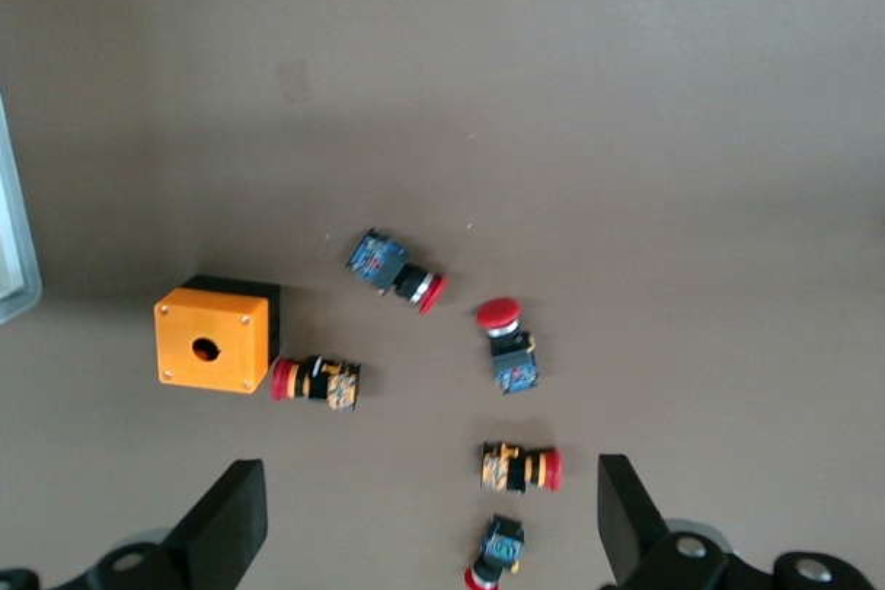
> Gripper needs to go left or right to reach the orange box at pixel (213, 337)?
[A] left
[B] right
[A] left
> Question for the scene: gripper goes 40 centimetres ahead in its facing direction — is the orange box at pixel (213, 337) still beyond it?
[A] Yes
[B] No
[B] No
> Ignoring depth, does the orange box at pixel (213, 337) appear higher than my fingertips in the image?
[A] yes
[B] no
[A] yes
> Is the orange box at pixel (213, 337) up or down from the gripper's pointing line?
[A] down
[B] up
[A] down
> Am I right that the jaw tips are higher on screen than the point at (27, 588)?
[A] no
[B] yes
[B] yes
